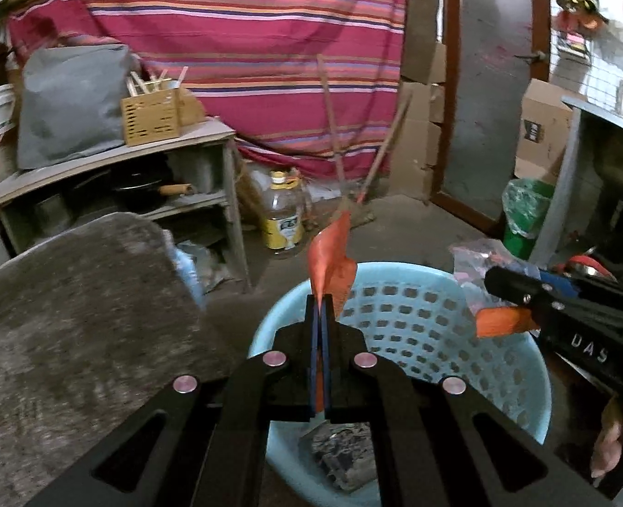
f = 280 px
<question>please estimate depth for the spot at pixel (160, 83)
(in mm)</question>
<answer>580 millimetres</answer>
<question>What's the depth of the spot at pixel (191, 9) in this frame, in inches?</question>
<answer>27 inches</answer>
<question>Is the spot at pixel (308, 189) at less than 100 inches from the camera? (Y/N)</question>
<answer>Y</answer>
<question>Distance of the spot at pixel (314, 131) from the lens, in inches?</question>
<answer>48 inches</answer>
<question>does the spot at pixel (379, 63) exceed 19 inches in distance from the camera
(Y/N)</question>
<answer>Y</answer>
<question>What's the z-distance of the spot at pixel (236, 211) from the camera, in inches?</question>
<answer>32 inches</answer>
